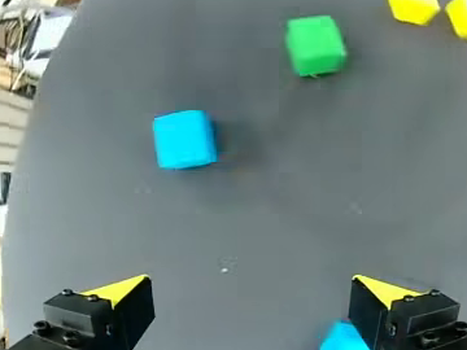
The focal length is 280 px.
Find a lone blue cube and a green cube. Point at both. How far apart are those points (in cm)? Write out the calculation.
Lone blue cube: at (184, 138), depth: about 15.2 cm
Green cube: at (317, 44), depth: about 15.2 cm
Gap in the image plane: about 9.8 cm
Depth gap = 15.2 - 15.2 = 0.0 cm
Total distance = sqrt(gap in the image plane^2 + depth gap^2) = sqrt(9.8^2 + 0.0^2) = 9.8 cm
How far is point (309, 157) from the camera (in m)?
0.180
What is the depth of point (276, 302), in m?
0.182
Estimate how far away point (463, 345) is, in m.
0.048
